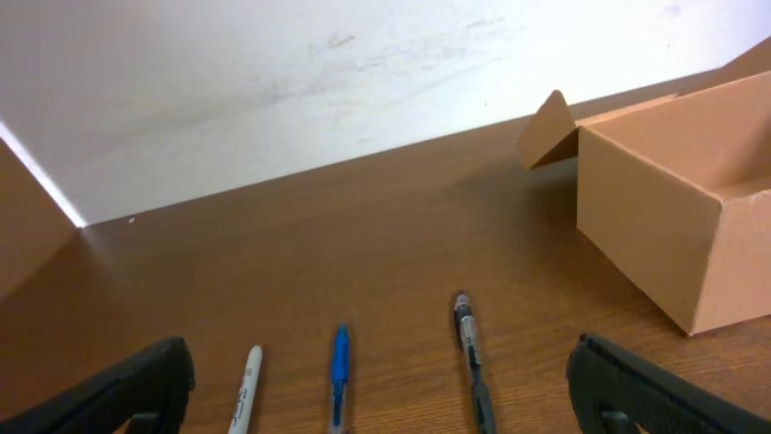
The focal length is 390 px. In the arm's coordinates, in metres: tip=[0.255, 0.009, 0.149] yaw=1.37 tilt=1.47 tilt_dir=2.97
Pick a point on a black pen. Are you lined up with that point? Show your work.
Black pen: at (469, 350)
Where the gripper would land if lowered vertically: below the picture
Error right in the picture: about 0.023 m
Error up in the picture: about 0.120 m
Picture right, in the arm's axes = (cos(yaw), sin(yaw)) = (cos(1.37), sin(1.37)) = (0.199, 0.980)
Picture up, in the arm's axes = (-sin(yaw), cos(yaw)) = (-0.980, 0.199)
Move = error right * picture right + error up * picture up = 0.023 * (0.199, 0.980) + 0.120 * (-0.980, 0.199) = (-0.113, 0.046) m
New position = tip + move = (0.255, 0.009) + (-0.113, 0.046) = (0.142, 0.055) m
Distance to move = sqrt((-0.113)^2 + 0.046^2) = 0.122 m
Lined up (within 0.02 m)? 0.122 >= 0.02, so no
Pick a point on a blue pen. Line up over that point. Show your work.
Blue pen: at (340, 374)
Where the gripper would land if lowered vertically: below the picture
Error right in the picture: about -0.070 m
Error up in the picture: about 0.112 m
Picture right, in the arm's axes = (cos(yaw), sin(yaw)) = (cos(1.37), sin(1.37)) = (0.199, 0.980)
Picture up, in the arm's axes = (-sin(yaw), cos(yaw)) = (-0.980, 0.199)
Move = error right * picture right + error up * picture up = -0.070 * (0.199, 0.980) + 0.112 * (-0.980, 0.199) = (-0.124, -0.046) m
New position = tip + move = (0.255, 0.009) + (-0.124, -0.046) = (0.131, -0.037) m
Distance to move = sqrt((-0.124)^2 + (-0.046)^2) = 0.132 m
Lined up already (within 0.02 m)? 0.132 >= 0.02, so no
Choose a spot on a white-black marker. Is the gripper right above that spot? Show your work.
White-black marker: at (247, 388)
Where the gripper would land if lowered vertically: below the picture
Error right in the picture: about -0.143 m
Error up in the picture: about 0.114 m
Picture right, in the arm's axes = (cos(yaw), sin(yaw)) = (cos(1.37), sin(1.37)) = (0.199, 0.980)
Picture up, in the arm's axes = (-sin(yaw), cos(yaw)) = (-0.980, 0.199)
Move = error right * picture right + error up * picture up = -0.143 * (0.199, 0.980) + 0.114 * (-0.980, 0.199) = (-0.140, -0.117) m
New position = tip + move = (0.255, 0.009) + (-0.140, -0.117) = (0.115, -0.108) m
Distance to move = sqrt((-0.140)^2 + (-0.117)^2) = 0.182 m
Lined up (within 0.02 m)? 0.182 >= 0.02, so no
